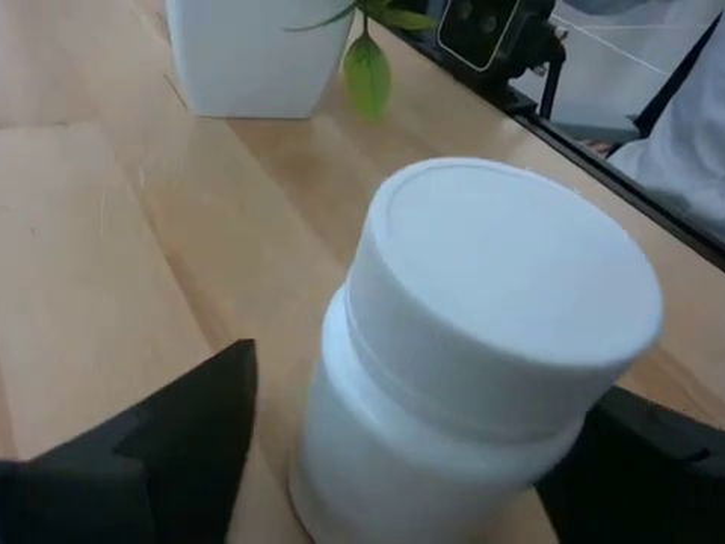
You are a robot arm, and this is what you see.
The distance between the lens and the spot at pixel x=355, y=392 is 6 centimetres.
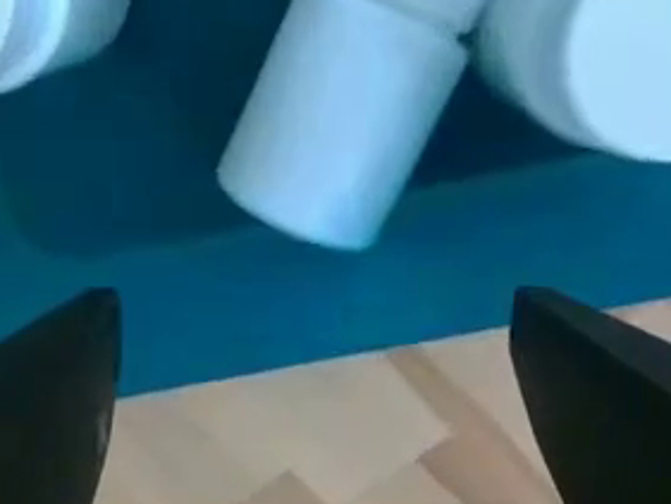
The distance between the lens and the spot at pixel x=182, y=237 is 21 centimetres.
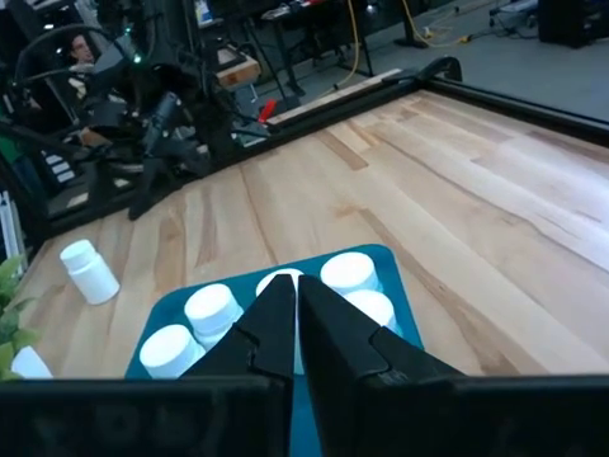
The distance between the lens and the spot at pixel x=499, y=197 is 42 centimetres.
